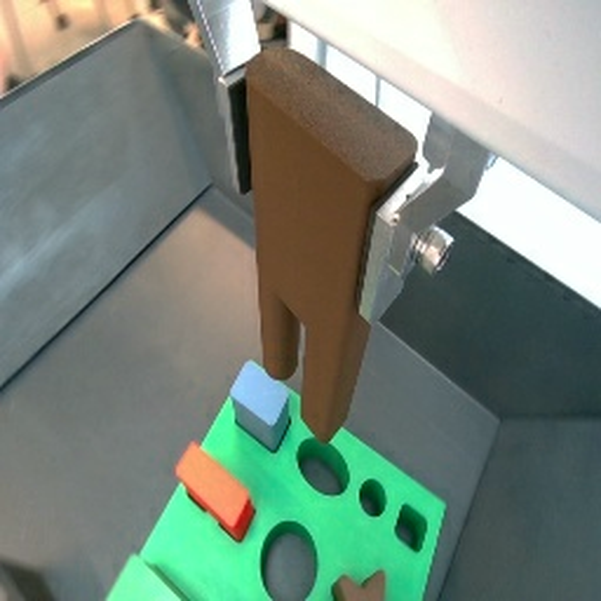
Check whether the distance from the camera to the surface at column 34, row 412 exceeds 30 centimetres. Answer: Yep.
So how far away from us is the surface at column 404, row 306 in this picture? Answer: 46.7 centimetres.
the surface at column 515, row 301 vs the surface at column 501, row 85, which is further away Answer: The surface at column 515, row 301.
